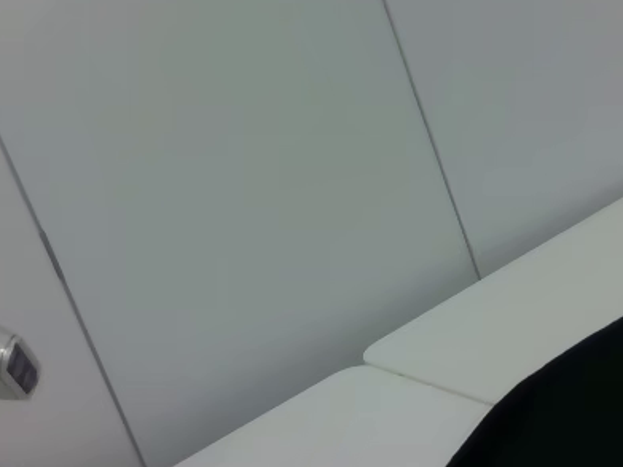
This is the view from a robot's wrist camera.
Which is farther away in this picture, the spot at (596, 176) or the panelled wall at (246, 86)? -> spot at (596, 176)
Please tell me the depth of the spot at (568, 289) as seen from the camera. Report lengths in cm. Number only. -> 87.7
Distance of the panelled wall at (246, 86) relative to the spot at (64, 356)? Report lengths in cm. Number only. -> 29.1
